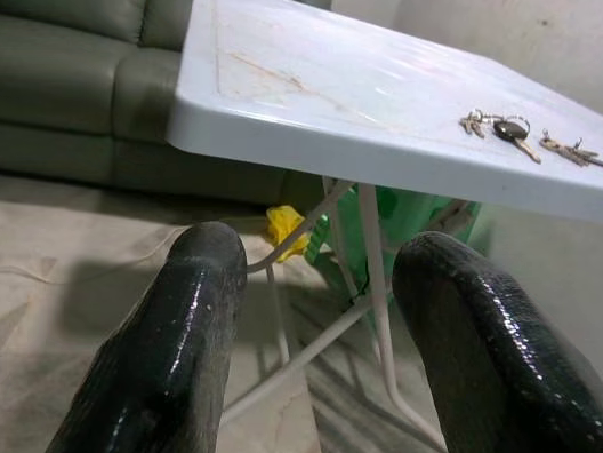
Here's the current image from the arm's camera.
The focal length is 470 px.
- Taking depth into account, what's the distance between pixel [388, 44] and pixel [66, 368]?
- 89.3cm.
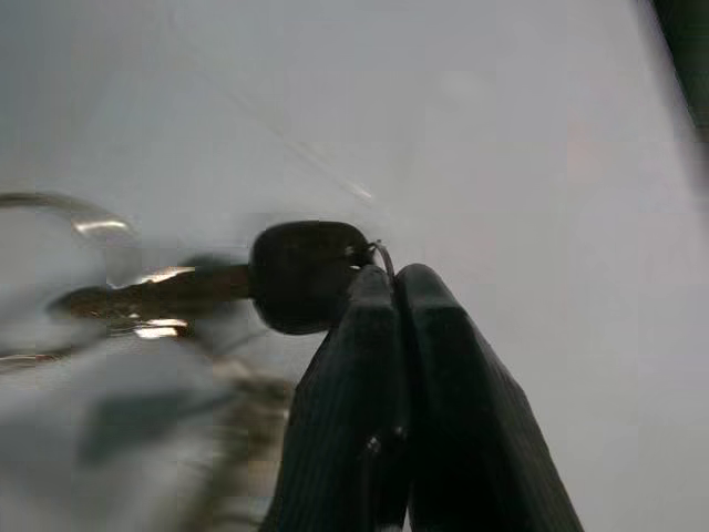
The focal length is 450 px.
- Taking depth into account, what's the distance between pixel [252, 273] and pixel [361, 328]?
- 5.8cm.
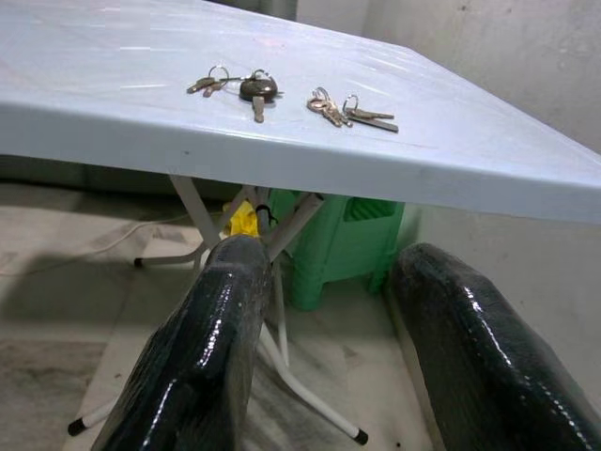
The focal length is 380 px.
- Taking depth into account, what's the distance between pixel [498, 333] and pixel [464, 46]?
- 111.7cm.
